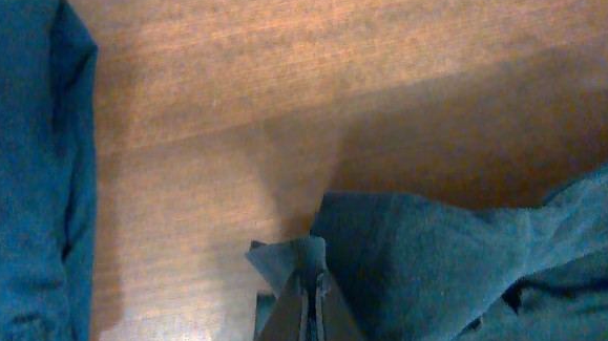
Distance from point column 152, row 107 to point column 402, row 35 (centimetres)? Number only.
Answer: 15.0
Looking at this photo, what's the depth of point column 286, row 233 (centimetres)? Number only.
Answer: 20.8
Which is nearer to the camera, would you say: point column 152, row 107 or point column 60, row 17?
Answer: point column 60, row 17
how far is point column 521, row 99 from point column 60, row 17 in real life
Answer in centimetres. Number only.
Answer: 25.1
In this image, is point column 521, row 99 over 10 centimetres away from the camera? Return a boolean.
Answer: True
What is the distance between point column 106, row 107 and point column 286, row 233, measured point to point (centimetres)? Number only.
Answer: 12.7
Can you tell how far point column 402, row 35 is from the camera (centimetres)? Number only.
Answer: 19.5
